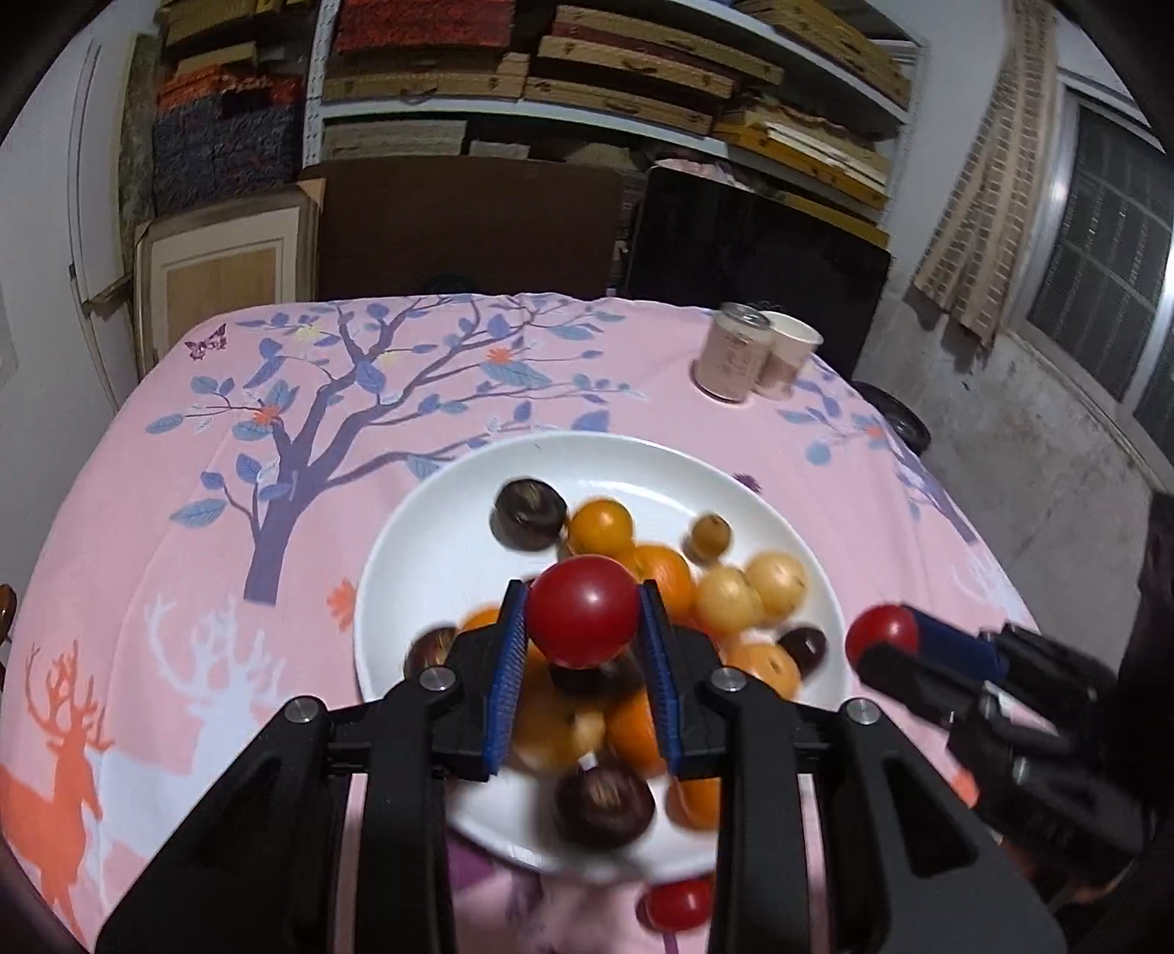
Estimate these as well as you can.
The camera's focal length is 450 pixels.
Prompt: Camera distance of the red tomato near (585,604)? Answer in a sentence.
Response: The range from the camera to the red tomato near (585,604) is 0.105m.

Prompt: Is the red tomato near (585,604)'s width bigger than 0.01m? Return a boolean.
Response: true

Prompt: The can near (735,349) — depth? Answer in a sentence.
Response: The photo places the can near (735,349) at a depth of 0.408m.

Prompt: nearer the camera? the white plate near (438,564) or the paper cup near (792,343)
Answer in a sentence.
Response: For the white plate near (438,564) versus the paper cup near (792,343), closer to the camera is the white plate.

